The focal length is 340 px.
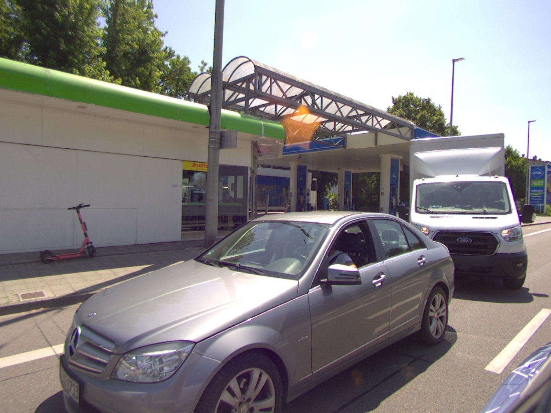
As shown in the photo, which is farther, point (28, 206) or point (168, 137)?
point (168, 137)

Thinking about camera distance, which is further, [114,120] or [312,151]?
[312,151]

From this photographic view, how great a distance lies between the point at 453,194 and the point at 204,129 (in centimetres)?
724

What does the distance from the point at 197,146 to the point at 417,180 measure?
20.6 feet

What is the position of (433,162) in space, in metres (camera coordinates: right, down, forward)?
(3.94, -1.05, 8.90)

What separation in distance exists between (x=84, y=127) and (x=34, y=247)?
302 centimetres

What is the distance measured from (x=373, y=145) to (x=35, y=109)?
1880cm

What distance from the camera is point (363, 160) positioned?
99.7ft

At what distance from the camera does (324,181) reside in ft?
166

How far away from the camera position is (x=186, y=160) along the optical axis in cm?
1036

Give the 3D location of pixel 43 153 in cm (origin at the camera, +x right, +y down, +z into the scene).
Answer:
(-543, -120, 761)

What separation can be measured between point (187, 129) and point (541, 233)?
2012 centimetres

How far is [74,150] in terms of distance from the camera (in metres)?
8.07

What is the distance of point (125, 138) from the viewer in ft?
29.3

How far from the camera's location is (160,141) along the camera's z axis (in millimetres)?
9658

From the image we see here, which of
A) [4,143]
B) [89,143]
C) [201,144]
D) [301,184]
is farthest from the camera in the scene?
[301,184]

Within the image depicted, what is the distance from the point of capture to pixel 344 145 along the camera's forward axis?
22668 mm

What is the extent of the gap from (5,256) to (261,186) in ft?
97.2

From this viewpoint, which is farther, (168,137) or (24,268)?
(168,137)

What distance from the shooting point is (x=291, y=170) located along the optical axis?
31.7 meters

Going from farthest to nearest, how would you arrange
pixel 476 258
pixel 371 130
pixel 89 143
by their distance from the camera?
1. pixel 371 130
2. pixel 89 143
3. pixel 476 258

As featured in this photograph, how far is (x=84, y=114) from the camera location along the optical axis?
8.19 meters

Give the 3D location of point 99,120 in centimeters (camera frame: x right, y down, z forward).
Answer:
(-455, -213, 847)
